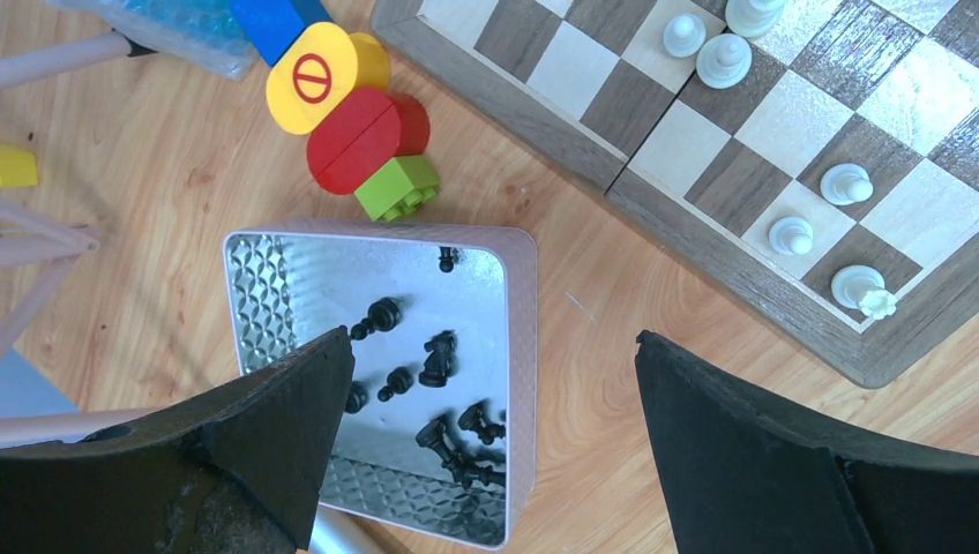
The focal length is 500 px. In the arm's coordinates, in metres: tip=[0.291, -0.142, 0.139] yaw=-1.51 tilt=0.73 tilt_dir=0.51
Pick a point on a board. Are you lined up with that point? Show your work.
Board: pixel (708, 161)
Where the gripper would land if lowered straight down: (581, 261)
Offset right in the image ≈ 0.056 m
Offset up in the image ≈ 0.053 m
Image right, in the arm's axes = (cos(yaw), sin(yaw)) = (cos(-1.51), sin(-1.51)) = (0.061, -0.998)
Image up, in the arm's axes = (-sin(yaw), cos(yaw)) = (0.998, 0.061)
Move = offset right × image right + offset up × image up = 0.056 × (0.061, -0.998) + 0.053 × (0.998, 0.061) = (0.056, -0.053) m
Goal = tip + move = (0.291, -0.142) + (0.056, -0.053) = (0.347, -0.195) m
Length of the move = √(0.056² + (-0.053)²) = 0.077 m
Lined up (within 0.02 m)? 0.077 ≥ 0.02, so no
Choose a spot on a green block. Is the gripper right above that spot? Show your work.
Green block: pixel (398, 187)
Where the gripper would land if lowered straight down: (581, 261)
Offset right in the image ≈ -0.089 m
Offset up in the image ≈ 0.037 m
Image right, in the arm's axes = (cos(yaw), sin(yaw)) = (cos(-1.51), sin(-1.51)) = (0.061, -0.998)
Image up, in the arm's axes = (-sin(yaw), cos(yaw)) = (0.998, 0.061)
Move = offset right × image right + offset up × image up = -0.089 × (0.061, -0.998) + 0.037 × (0.998, 0.061) = (0.031, 0.091) m
Goal = tip + move = (0.291, -0.142) + (0.031, 0.091) = (0.322, -0.051) m
Length of the move = √(0.031² + 0.091²) = 0.096 m
Lined up (within 0.02 m)? 0.096 ≥ 0.02, so no
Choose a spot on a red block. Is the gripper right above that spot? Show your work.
Red block: pixel (375, 129)
Where the gripper would land if lowered straight down: (581, 261)
Offset right in the image ≈ -0.100 m
Offset up in the image ≈ 0.065 m
Image right, in the arm's axes = (cos(yaw), sin(yaw)) = (cos(-1.51), sin(-1.51)) = (0.061, -0.998)
Image up, in the arm's axes = (-sin(yaw), cos(yaw)) = (0.998, 0.061)
Move = offset right × image right + offset up × image up = -0.100 × (0.061, -0.998) + 0.065 × (0.998, 0.061) = (0.059, 0.104) m
Goal = tip + move = (0.291, -0.142) + (0.059, 0.104) = (0.350, -0.038) m
Length of the move = √(0.059² + 0.104²) = 0.120 m
Lined up (within 0.02 m)? 0.120 ≥ 0.02, so no
